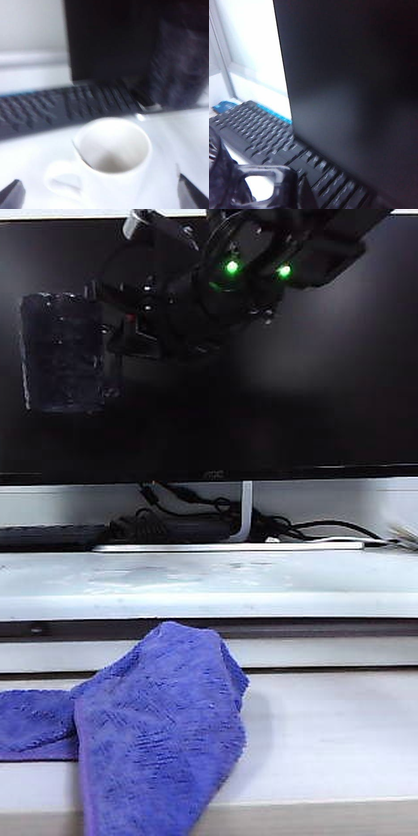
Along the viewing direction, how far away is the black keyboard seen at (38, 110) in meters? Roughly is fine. Depth: 0.42m.
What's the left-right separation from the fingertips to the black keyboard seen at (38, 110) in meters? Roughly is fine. Around 0.16m left.
